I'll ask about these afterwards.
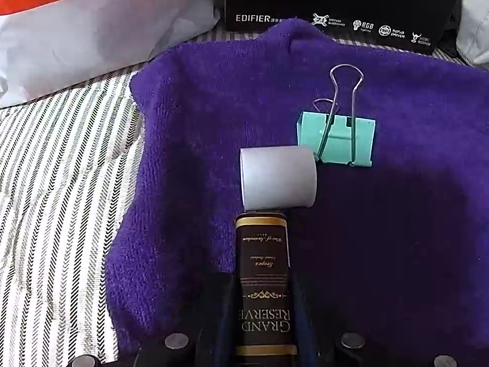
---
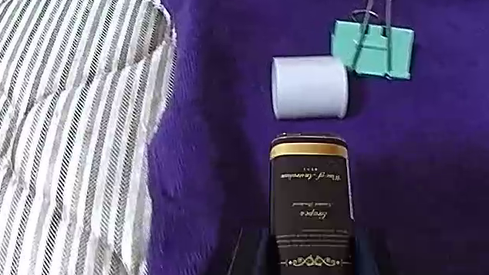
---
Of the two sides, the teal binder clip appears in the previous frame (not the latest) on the right.
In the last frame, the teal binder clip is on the right.
